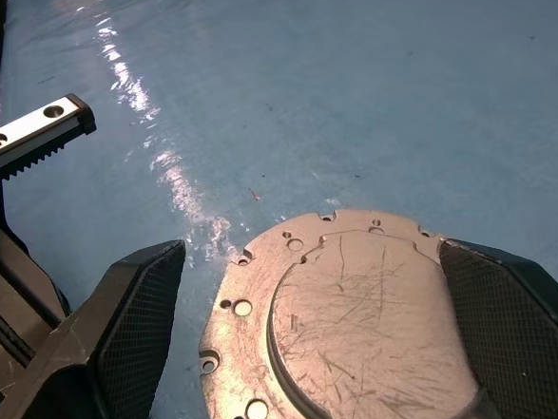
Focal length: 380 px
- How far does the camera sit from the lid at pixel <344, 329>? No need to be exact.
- 0.09 m
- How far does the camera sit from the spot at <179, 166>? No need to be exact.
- 0.25 m
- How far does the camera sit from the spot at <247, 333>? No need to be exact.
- 0.09 m
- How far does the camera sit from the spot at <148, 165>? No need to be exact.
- 0.26 m
